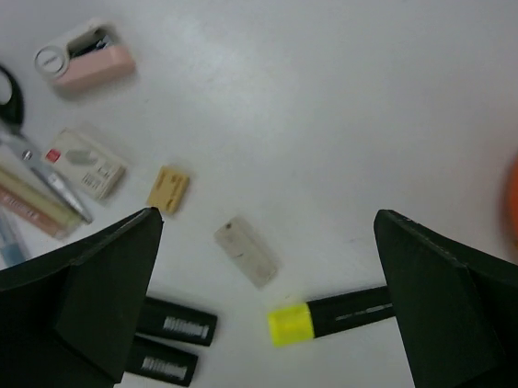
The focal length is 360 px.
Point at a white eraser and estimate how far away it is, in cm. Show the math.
Pixel: (236, 243)
Endpoints: (224, 226), (269, 279)
Size in pixels = sqrt((269 - 224)^2 + (279 - 226)^2) = 70 px
Actual size: about 5.3 cm
Distance = focal length * actual size / size in pixels = 360 * 5.3 / 70 = 27.3 cm
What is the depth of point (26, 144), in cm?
28.3
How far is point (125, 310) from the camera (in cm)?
11.4
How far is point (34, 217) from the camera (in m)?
0.27
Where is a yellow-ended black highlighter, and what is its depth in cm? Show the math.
Pixel: (318, 318)
Endpoints: (326, 298), (334, 332)
Size in pixels = sqrt((334 - 326)^2 + (332 - 298)^2) = 35 px
Actual size: about 2.5 cm
Distance = focal length * actual size / size in pixels = 360 * 2.5 / 35 = 25.7 cm
